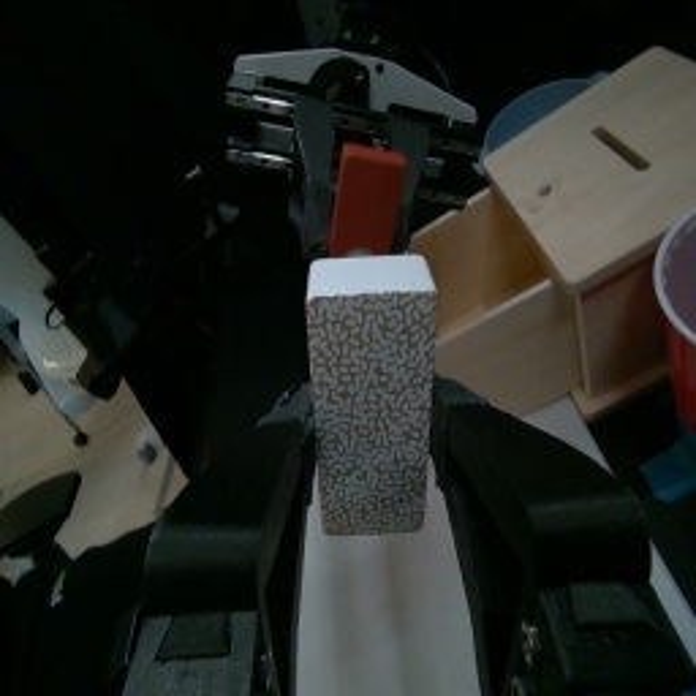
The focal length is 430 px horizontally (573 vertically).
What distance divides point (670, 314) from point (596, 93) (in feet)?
0.625

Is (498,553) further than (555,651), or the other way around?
(498,553)

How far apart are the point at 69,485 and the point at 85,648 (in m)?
0.254

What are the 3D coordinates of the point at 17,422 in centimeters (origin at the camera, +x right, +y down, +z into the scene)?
(-198.8, 33.1, 254.9)

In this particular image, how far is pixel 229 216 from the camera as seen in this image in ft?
2.551

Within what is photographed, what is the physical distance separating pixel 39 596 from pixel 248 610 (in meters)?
0.760

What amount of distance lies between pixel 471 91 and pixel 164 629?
72.6 cm

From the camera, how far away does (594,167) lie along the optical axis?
0.997 feet

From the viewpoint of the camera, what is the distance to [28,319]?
1.179 metres

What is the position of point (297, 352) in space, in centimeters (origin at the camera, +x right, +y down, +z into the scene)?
(-6.3, 0.2, 54.2)

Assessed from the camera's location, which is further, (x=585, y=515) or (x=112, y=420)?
(x=112, y=420)

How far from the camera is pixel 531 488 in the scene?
0.259ft

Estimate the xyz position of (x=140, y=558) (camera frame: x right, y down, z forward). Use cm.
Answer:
(-29.1, 22.0, 59.5)

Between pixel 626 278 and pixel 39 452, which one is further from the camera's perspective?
pixel 39 452

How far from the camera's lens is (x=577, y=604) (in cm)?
7.0

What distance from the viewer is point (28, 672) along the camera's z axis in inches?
22.19

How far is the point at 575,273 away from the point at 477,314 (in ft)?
0.528

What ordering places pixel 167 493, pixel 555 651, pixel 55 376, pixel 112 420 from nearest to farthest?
pixel 555 651 → pixel 55 376 → pixel 167 493 → pixel 112 420

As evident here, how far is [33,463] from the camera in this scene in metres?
2.163

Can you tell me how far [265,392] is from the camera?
529 millimetres

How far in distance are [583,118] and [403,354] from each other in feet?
1.022

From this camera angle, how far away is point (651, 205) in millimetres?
263

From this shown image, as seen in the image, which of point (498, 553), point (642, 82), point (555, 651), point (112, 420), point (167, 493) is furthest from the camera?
point (112, 420)
